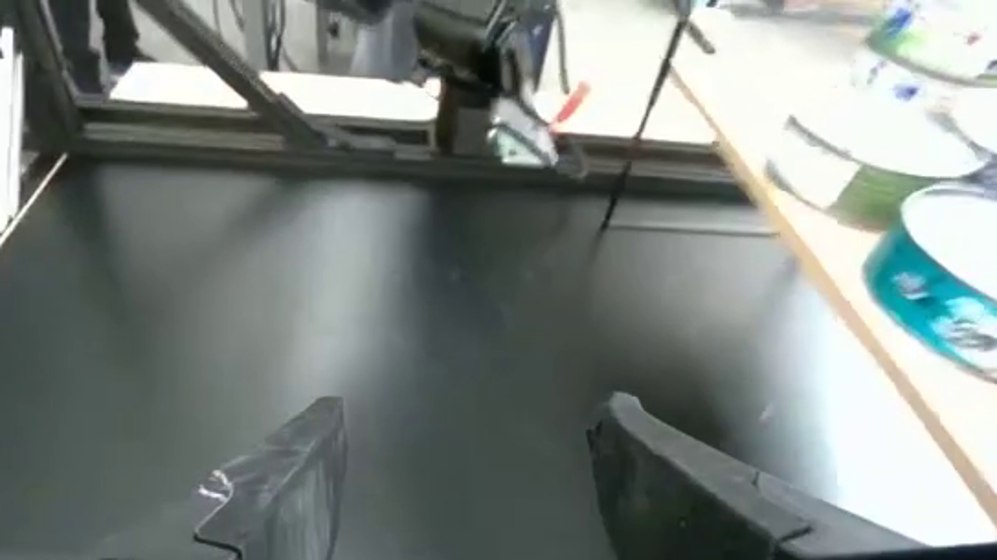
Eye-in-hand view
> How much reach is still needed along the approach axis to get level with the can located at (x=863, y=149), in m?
0.191
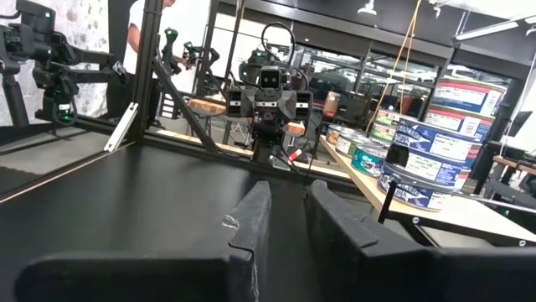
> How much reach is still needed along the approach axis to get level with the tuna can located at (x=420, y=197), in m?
0.180
